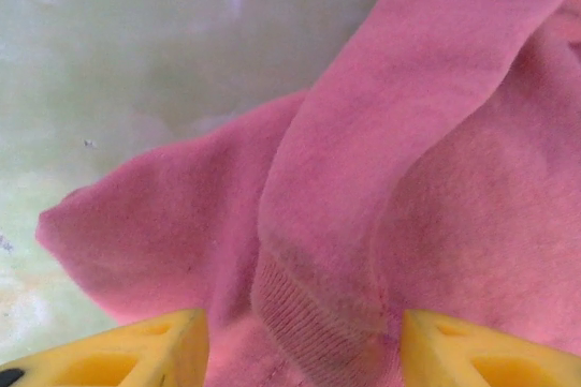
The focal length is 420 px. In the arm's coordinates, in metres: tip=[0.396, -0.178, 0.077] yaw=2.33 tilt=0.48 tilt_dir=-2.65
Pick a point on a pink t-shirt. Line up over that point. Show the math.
Pink t-shirt: pixel (452, 174)
Going straight down, the gripper lands at: (303, 302)
Gap right in the picture ~ 0.041 m
Gap up in the picture ~ 0.029 m
Picture right, in the arm's axes = (cos(yaw), sin(yaw)) = (cos(2.33), sin(2.33)) = (-0.688, 0.725)
Picture up, in the arm's axes = (-sin(yaw), cos(yaw)) = (-0.725, -0.688)
Move = gap right * picture right + gap up * picture up = 0.041 * (-0.688, 0.725) + 0.029 * (-0.725, -0.688) = (-0.049, 0.010) m
Goal = tip + move = (0.396, -0.178) + (-0.049, 0.010) = (0.347, -0.168) m
Length of the move = sqrt((-0.049)**2 + 0.010**2) = 0.050 m
Lined up before moving (within 0.02 m)? 0.050 >= 0.02, so no
